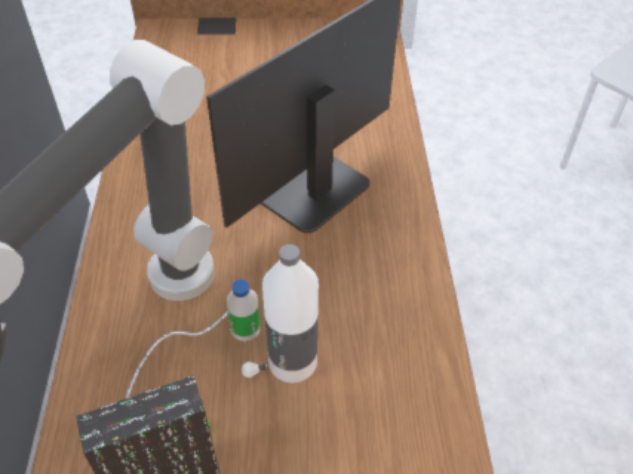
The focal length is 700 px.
Estimate the distance from the camera to the bottle @ (243, 311). Answer in a sentence. -> From where the picture was taken, the bottle @ (243, 311) is about 1.24 m away.
Distance between the bottle @ (243, 311) and point (194, 289) please
Answer in a sentence. -> distance from the bottle @ (243, 311) to point (194, 289) is roughly 0.16 m
Q: distance between the monitor @ (304, 117) and the box @ (150, 445)? Answer in a sentence. -> The real-world distance between the monitor @ (304, 117) and the box @ (150, 445) is approximately 0.69 m.
For this image, is the camera closer to the monitor @ (304, 117) or not, when compared with the box @ (150, 445)? Write 1 for yes and 0 for no. -> 0
Guess how far point (316, 419) is from the lens. Answer in a sentence. -> The range from the camera to point (316, 419) is 1.21 m.
